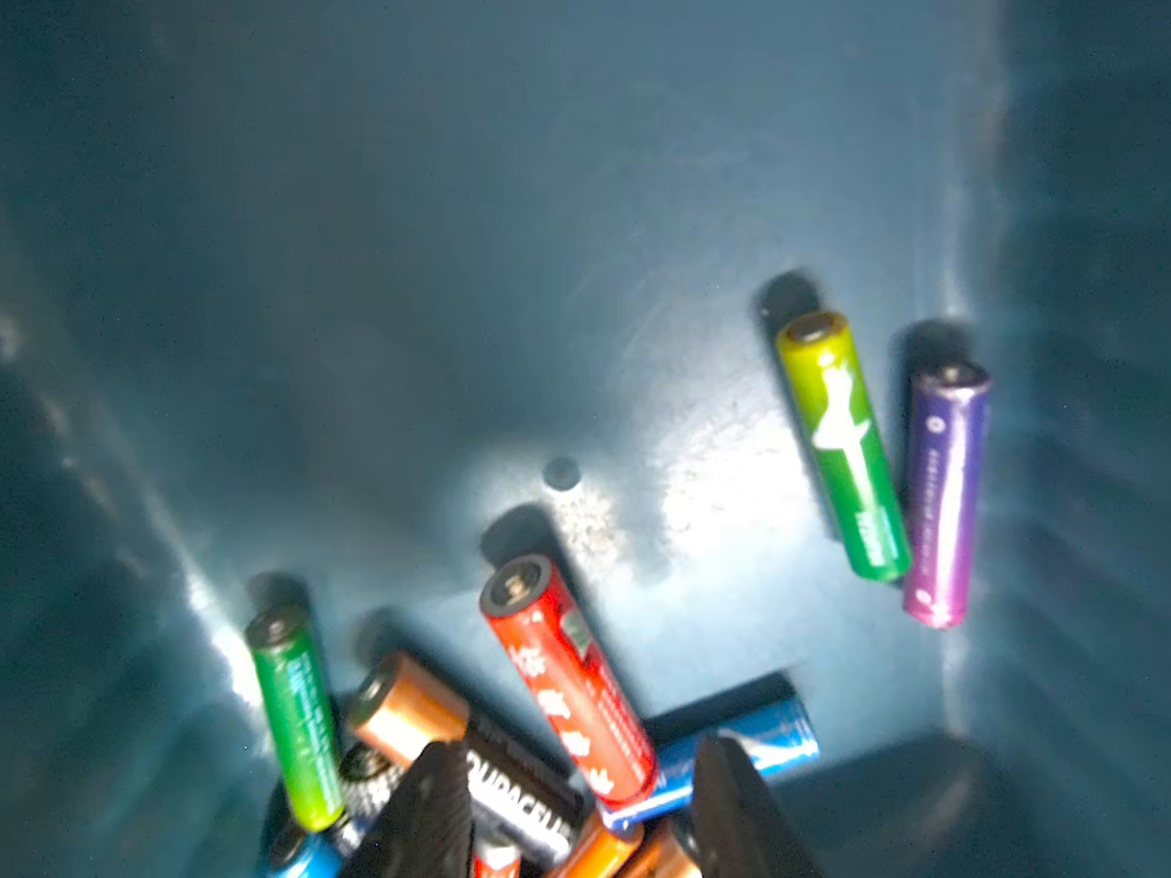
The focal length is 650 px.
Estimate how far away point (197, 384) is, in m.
0.097
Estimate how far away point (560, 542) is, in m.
0.111
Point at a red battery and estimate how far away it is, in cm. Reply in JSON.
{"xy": [530, 606], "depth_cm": 10.2}
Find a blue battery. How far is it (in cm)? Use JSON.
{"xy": [773, 730], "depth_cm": 12.3}
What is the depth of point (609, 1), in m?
0.081
